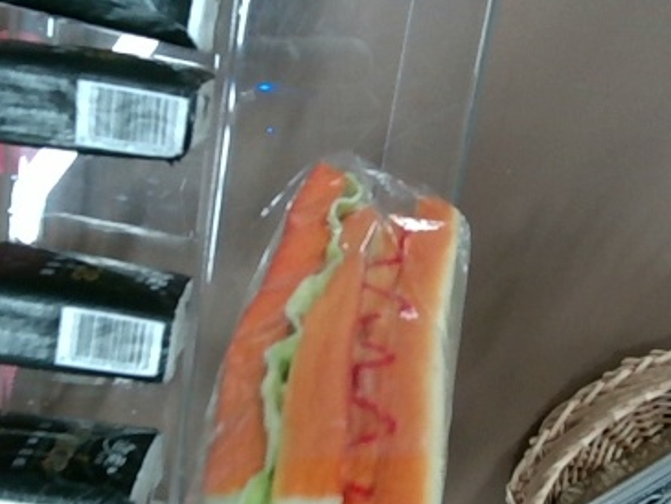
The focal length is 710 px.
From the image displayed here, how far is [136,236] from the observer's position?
37.2cm

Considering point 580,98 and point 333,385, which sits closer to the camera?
point 333,385

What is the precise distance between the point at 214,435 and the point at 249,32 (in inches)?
9.81

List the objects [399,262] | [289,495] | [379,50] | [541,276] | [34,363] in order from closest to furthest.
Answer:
[289,495] → [399,262] → [34,363] → [379,50] → [541,276]

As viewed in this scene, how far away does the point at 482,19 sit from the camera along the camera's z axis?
352 mm

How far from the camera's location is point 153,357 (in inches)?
9.45

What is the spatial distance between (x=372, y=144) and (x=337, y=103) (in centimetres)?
2.7

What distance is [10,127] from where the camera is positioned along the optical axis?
219 millimetres

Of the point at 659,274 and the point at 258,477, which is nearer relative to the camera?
the point at 258,477

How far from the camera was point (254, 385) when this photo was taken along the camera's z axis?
0.151 m

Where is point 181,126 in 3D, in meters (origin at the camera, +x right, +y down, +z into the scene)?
(-0.046, -0.038, 0.221)

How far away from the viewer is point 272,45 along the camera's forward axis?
352mm

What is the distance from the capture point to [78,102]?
0.715 ft

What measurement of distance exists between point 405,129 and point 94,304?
189mm

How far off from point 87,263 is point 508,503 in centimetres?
26.7

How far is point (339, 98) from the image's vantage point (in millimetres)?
359

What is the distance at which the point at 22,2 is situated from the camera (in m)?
0.235

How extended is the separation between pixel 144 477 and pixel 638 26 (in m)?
0.316

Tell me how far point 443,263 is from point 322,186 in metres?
0.046

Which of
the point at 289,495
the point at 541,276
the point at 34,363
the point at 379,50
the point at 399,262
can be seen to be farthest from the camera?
the point at 541,276

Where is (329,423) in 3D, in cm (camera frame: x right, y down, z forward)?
(-0.1, 3.3, 13.4)

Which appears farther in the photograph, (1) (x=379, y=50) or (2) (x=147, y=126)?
(1) (x=379, y=50)

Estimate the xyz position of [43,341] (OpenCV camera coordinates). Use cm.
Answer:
(-9.4, 2.9, 23.6)
